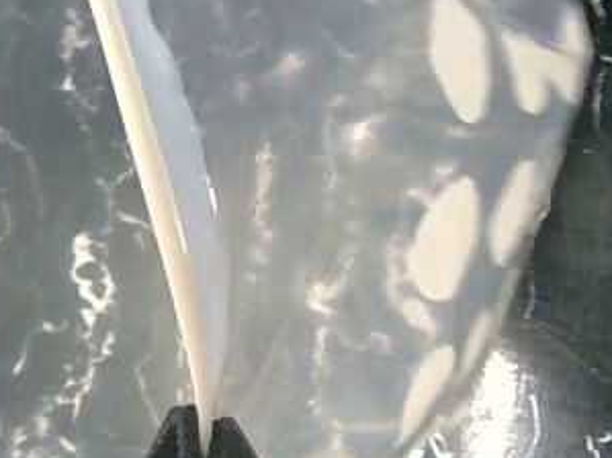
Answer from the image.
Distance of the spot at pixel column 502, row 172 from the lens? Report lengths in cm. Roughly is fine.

About 37 cm from the camera.

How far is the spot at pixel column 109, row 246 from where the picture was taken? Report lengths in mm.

Roughly 398 mm from the viewpoint.

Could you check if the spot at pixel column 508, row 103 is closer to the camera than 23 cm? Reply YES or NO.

NO

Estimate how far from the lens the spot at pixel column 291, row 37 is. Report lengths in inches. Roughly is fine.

It's 14 in away.

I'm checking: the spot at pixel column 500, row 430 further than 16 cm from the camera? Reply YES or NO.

YES

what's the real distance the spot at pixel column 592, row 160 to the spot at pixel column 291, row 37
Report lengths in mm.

roughly 140 mm

